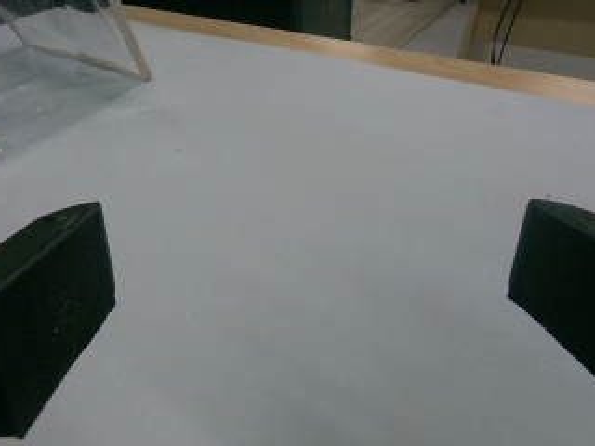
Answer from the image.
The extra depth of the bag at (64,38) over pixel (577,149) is 12.1 cm.
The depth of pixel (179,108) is 34.1 cm.
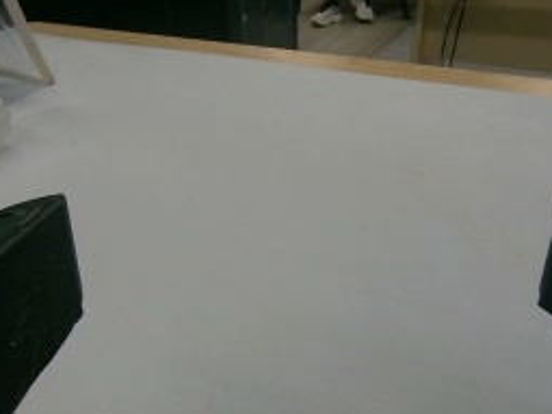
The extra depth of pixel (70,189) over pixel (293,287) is 7.5 cm.
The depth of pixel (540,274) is 21.8 cm.
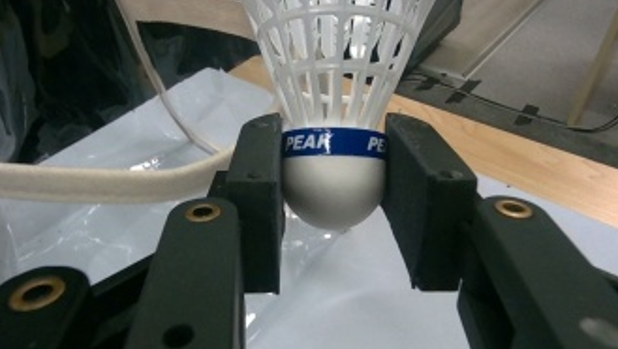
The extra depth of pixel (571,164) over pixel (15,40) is 10.2 cm.
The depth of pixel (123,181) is 10.4 cm.
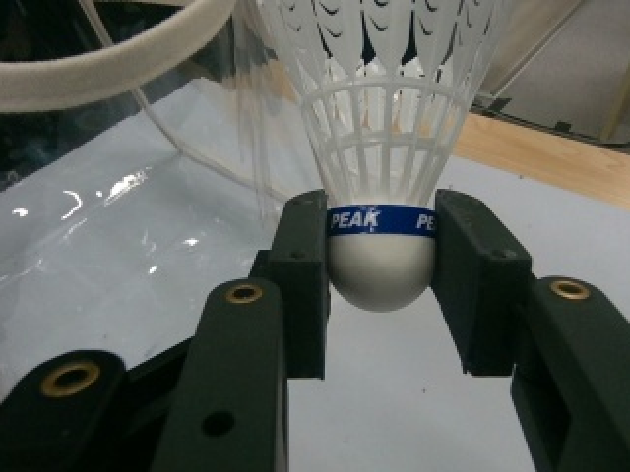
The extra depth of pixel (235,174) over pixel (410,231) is 29.0 cm.
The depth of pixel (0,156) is 39.7 cm.
